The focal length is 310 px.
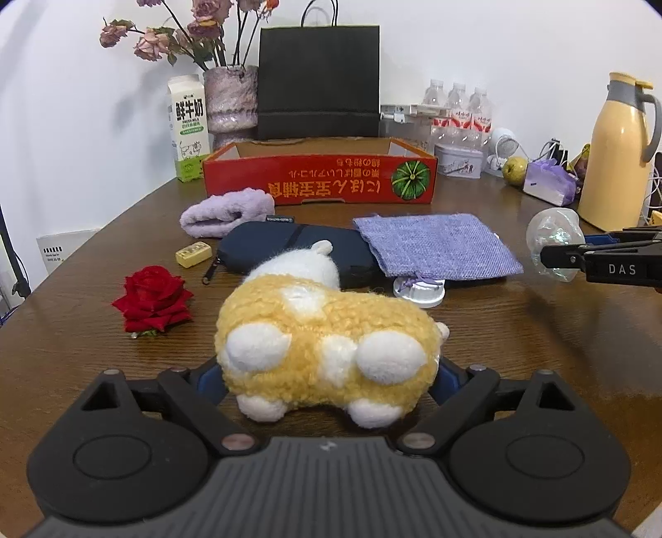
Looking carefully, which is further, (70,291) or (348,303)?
(70,291)

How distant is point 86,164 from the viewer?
68.0cm

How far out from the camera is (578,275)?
0.853ft

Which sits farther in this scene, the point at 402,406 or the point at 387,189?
the point at 387,189

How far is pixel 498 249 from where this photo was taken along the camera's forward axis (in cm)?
25.8

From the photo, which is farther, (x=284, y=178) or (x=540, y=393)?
(x=284, y=178)

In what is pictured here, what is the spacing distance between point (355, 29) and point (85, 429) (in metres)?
0.694

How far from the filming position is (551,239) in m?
0.204

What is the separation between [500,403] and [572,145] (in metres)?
1.028

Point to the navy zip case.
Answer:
(285,248)

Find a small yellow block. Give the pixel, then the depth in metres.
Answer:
(194, 252), 0.272 metres

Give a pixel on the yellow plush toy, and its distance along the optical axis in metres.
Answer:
(327, 343), 0.102 metres

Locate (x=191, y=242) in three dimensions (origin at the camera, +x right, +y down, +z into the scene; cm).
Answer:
(-15.5, -3.7, 32.1)

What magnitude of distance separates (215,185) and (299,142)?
0.254 meters

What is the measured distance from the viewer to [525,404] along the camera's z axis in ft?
0.229

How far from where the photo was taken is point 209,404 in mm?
75

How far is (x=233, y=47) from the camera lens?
57.1 cm

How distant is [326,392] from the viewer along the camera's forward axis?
0.339 ft

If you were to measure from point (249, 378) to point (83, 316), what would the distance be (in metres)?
0.211

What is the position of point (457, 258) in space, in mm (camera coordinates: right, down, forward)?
(106, -15, 241)

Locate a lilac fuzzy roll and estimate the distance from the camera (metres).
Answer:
(228,210), 0.299 metres
